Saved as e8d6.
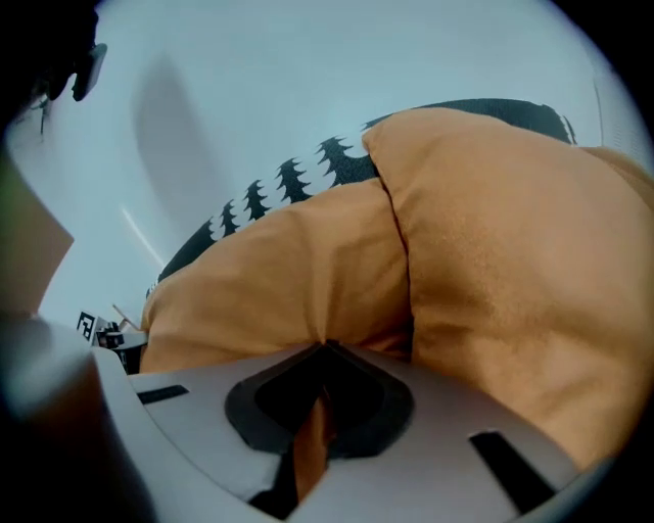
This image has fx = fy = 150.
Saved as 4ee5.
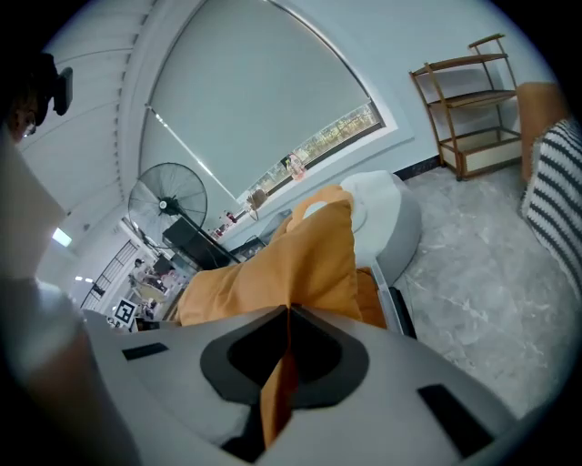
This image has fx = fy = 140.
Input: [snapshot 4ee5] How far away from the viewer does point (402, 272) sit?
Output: 17.3 inches
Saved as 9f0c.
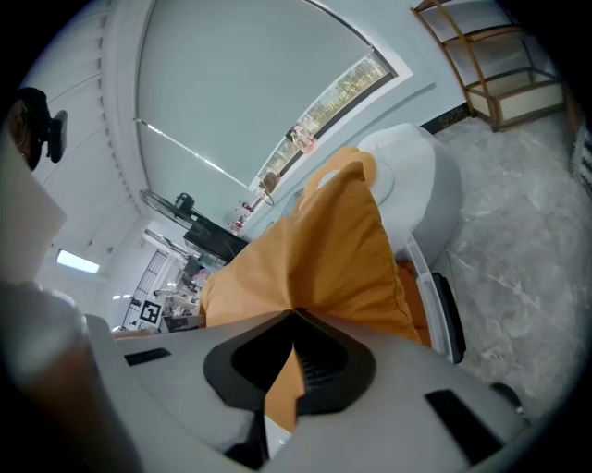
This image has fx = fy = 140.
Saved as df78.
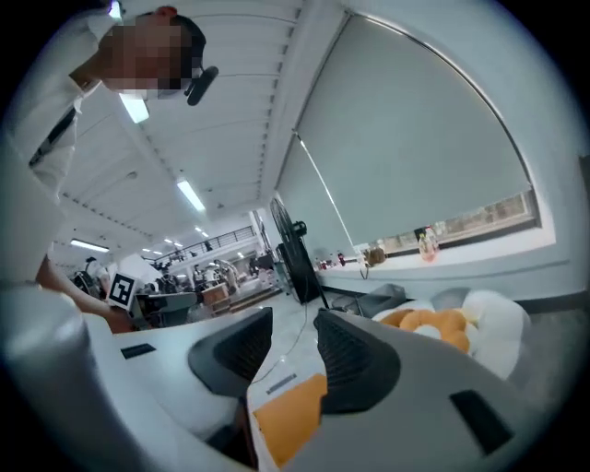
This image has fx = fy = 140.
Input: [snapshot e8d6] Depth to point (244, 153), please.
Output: 29.5 inches
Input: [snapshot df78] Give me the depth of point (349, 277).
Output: 62.1 inches
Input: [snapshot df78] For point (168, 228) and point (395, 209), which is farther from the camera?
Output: point (168, 228)
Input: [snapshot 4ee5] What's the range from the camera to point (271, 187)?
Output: 59.6 inches
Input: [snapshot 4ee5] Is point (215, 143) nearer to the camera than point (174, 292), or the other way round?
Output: point (215, 143)
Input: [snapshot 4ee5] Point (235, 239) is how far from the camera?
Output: 76.1 inches
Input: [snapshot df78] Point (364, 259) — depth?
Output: 56.0 inches
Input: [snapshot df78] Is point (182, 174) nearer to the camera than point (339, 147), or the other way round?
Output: point (339, 147)
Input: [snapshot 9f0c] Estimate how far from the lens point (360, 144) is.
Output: 24.8 inches
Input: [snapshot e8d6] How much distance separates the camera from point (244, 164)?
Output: 31.0 inches
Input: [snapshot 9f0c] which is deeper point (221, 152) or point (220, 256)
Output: point (220, 256)
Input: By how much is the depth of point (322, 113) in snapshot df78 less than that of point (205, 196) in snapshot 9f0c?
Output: 22.8 inches
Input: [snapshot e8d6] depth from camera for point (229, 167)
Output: 30.9 inches
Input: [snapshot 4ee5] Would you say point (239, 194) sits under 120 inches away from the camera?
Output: yes
